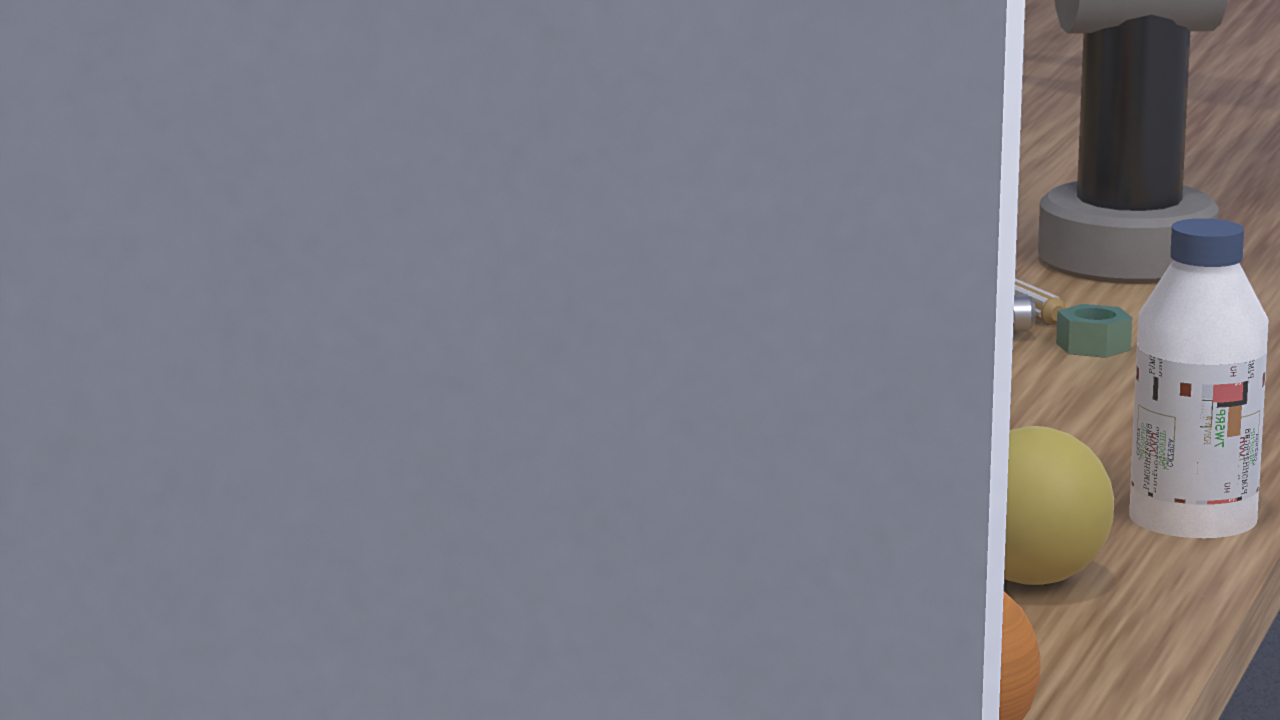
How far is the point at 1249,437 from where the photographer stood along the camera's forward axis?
63.87 inches

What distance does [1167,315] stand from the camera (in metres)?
1.61

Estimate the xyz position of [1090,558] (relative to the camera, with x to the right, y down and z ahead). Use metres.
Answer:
(0.181, 0.080, 1.556)

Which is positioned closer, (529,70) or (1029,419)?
(529,70)

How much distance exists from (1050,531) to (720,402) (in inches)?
19.08

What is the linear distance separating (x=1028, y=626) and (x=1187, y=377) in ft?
0.83

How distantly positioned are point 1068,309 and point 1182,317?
29.2cm

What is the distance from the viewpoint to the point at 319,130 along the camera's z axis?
109.5cm

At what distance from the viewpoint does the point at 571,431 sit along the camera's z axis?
109.4 cm

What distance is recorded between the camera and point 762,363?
42.09 inches

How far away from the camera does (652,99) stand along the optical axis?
1.06 m

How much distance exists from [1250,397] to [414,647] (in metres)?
0.59

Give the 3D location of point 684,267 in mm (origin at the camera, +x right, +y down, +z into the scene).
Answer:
(12, -26, 1069)

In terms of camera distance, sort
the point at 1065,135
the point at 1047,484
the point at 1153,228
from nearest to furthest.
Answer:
the point at 1047,484 < the point at 1153,228 < the point at 1065,135

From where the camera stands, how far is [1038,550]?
5.053 feet

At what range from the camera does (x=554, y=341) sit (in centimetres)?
108.8

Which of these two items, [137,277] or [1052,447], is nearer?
[137,277]
